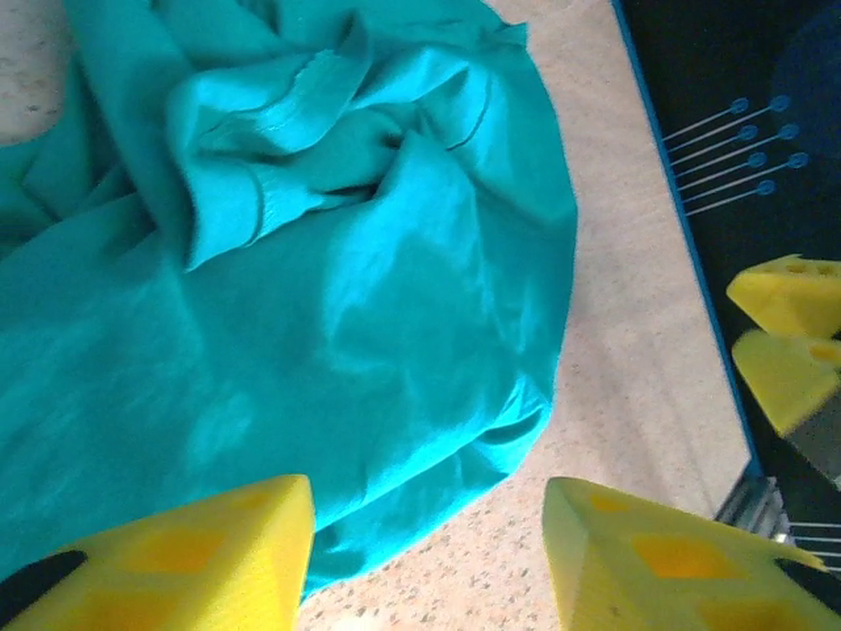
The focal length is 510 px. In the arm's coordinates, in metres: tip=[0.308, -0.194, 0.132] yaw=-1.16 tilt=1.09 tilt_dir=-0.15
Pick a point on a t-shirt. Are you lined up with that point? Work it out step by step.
T-shirt: at (317, 288)
Going straight down, the gripper lands at: (181, 506)
Error right in the picture ≈ 0.010 m
Error up in the picture ≈ 0.065 m
Picture right, in the arm's axes = (cos(yaw), sin(yaw)) = (cos(-1.16), sin(-1.16)) = (0.399, -0.917)
Picture up, in the arm's axes = (-sin(yaw), cos(yaw)) = (0.917, 0.399)
Move = error right * picture right + error up * picture up = 0.010 * (0.399, -0.917) + 0.065 * (0.917, 0.399) = (0.064, 0.017) m
Goal = tip + move = (0.308, -0.194) + (0.064, 0.017) = (0.372, -0.177) m
Length of the move = sqrt(0.064^2 + 0.017^2) = 0.066 m
Lined up (within 0.02 m)? 0.066 >= 0.02, so no
